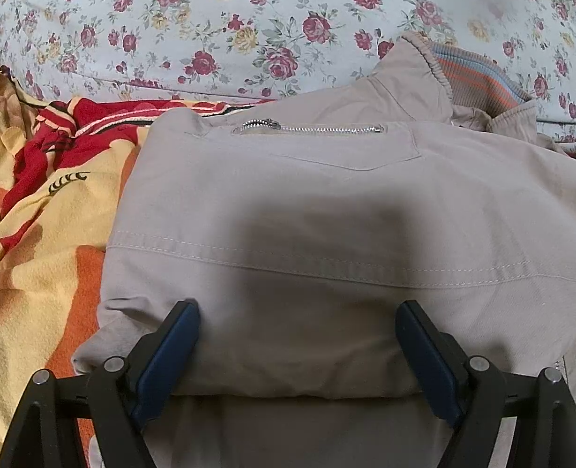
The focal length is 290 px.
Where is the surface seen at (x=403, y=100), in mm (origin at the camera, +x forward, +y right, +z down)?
(187, 86, -100)

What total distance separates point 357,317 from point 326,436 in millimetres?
48

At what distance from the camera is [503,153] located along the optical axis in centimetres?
15.0

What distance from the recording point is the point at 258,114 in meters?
0.197

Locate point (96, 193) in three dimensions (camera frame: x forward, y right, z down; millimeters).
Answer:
(170, -135, -28)

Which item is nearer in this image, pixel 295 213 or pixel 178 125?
pixel 295 213

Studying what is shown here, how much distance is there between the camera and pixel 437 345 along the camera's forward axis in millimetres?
78

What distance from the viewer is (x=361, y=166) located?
0.151 metres

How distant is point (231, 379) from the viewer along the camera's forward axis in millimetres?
93

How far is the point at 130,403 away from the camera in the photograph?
0.059 m

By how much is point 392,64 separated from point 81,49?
33.7cm

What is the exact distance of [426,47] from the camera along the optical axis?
0.184 metres

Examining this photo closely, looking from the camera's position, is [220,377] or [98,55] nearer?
[220,377]

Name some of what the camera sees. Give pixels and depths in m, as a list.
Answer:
- floral bedsheet [227, 4]: 0.202 m
- silver zip pocket [306, 127]: 0.183 m
- ribbed collar [475, 75]: 0.191 m

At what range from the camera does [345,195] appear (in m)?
0.133

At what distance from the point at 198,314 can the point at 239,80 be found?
0.219 meters

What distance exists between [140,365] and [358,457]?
0.078 m

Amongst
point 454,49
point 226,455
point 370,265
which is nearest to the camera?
point 226,455
